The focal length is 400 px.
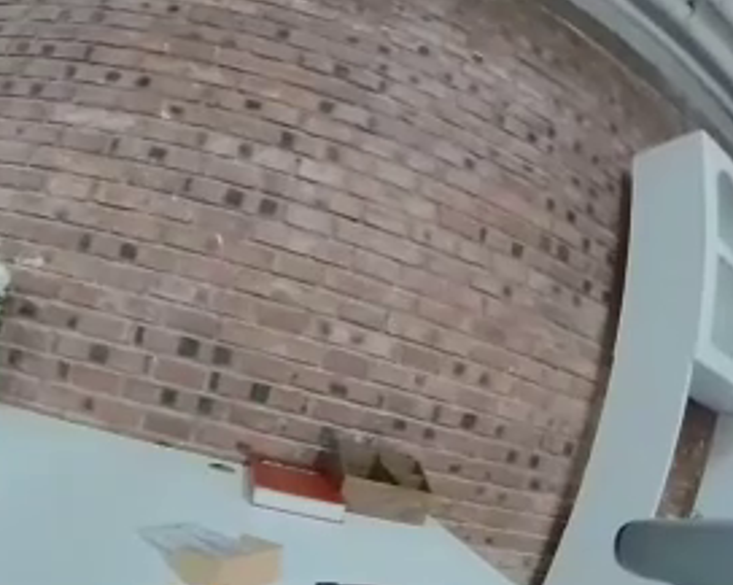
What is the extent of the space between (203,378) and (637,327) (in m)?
1.159

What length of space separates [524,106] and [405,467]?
3.547ft

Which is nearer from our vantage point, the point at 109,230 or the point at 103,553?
the point at 103,553

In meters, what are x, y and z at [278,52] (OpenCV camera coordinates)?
(-0.189, -0.611, 0.989)

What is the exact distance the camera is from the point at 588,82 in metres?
1.376

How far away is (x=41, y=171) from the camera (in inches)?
29.61

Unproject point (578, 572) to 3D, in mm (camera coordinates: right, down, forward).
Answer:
(624, 709, 925)

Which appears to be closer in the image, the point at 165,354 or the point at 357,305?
the point at 165,354

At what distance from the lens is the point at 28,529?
0.876 ft

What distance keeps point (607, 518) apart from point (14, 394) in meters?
1.498

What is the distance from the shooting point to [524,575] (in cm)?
104.0

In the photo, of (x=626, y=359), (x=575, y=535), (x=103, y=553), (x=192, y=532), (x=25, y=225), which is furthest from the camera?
(x=626, y=359)

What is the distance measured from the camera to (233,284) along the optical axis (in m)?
0.864

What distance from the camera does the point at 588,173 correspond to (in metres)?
1.295

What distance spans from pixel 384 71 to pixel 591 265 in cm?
79.7

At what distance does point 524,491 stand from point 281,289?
866 millimetres

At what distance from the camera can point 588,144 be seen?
4.320ft

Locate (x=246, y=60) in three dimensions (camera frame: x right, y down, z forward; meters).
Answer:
(-0.263, -0.583, 0.957)

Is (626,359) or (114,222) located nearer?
(114,222)

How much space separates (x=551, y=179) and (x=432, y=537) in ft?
3.402

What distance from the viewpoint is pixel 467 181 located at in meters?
1.115

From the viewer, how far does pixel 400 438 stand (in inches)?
37.38

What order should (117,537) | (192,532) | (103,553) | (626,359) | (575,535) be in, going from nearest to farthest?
(103,553)
(117,537)
(192,532)
(575,535)
(626,359)
